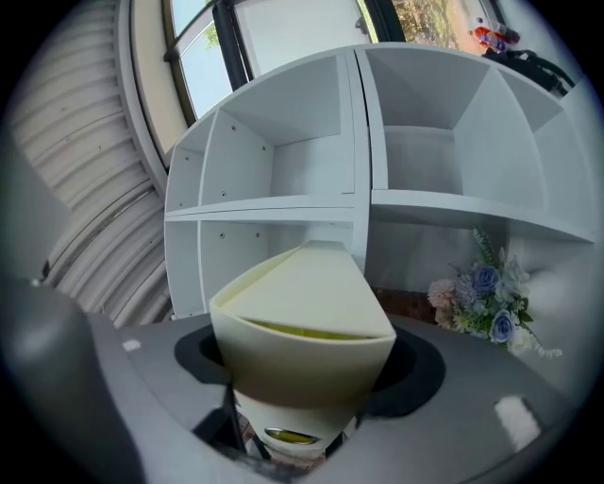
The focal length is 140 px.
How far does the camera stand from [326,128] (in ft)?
1.099

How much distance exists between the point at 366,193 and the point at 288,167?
14.82 inches

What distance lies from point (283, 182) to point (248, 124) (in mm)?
204

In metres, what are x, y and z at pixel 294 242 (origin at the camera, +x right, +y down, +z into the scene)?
(-0.027, 0.006, 0.432)

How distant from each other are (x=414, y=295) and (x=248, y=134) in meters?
1.096

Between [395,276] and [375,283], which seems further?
[375,283]

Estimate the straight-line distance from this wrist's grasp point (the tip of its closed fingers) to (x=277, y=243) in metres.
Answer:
0.362

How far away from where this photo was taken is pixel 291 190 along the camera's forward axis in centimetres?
43.8

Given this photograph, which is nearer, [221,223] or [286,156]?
[221,223]

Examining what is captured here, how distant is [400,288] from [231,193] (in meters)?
0.970

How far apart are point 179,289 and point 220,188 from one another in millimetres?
459

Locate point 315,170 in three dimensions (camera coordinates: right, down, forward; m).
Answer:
(0.036, -0.209, 0.400)

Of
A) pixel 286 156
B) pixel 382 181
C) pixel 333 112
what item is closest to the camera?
pixel 382 181

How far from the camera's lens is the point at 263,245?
1.489 ft

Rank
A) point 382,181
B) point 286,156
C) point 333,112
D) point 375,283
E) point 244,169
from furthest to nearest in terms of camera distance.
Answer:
point 375,283
point 286,156
point 244,169
point 333,112
point 382,181

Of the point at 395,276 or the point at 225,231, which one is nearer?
the point at 225,231

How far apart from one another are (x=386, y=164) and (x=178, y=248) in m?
0.651

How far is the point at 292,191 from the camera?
0.436m

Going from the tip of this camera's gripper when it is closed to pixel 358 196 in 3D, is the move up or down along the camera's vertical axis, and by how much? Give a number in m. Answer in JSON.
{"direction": "up", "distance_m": 0.097}

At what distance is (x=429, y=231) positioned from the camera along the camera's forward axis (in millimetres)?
526

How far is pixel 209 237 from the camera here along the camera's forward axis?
283 mm

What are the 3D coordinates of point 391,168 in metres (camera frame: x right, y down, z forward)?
(0.264, -0.217, 0.365)

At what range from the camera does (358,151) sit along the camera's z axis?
0.130 metres

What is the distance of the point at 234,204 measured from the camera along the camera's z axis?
213 mm

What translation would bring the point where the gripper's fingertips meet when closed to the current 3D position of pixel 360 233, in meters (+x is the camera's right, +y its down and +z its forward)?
(0.063, -0.060, 0.030)

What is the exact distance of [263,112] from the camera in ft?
0.894

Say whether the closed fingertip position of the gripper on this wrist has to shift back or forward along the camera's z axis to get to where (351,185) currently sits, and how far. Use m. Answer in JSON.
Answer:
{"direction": "forward", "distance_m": 0.031}
